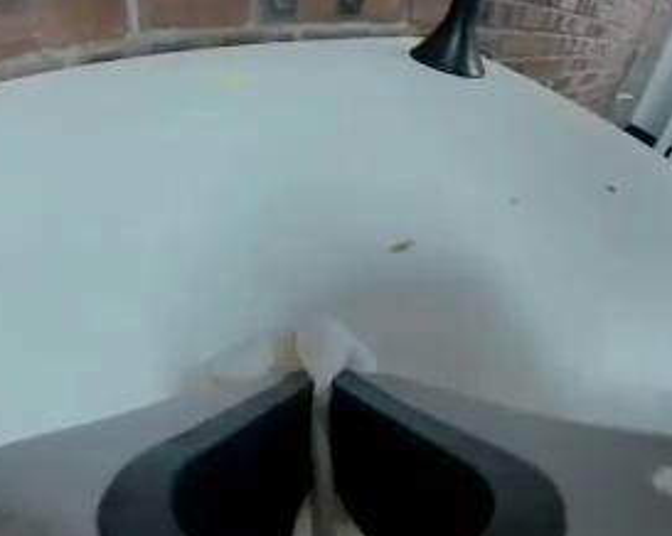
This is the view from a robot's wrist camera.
Q: Give me the range from the camera to the table located at (x=124, y=207). In mm, please.
A: 162 mm.
Q: Work out which of the point at (x=158, y=296) and the point at (x=173, y=195) is closer to the camera.
A: The point at (x=158, y=296).
Q: How far is the point at (x=370, y=20) from where the picture was taken in mm?
A: 408 mm.
Q: Judge whether the point at (x=547, y=104) lies more than 500 mm away from the camera. (yes/no)
A: No.
Q: Is the point at (x=372, y=306) less than 80 mm out from the lens? (yes/no)
A: No.
Q: What distance is the point at (x=13, y=168) from the camera at in mm?
A: 161 mm.
Q: Say the depth of the point at (x=208, y=279). In mm, please.
A: 147 mm.
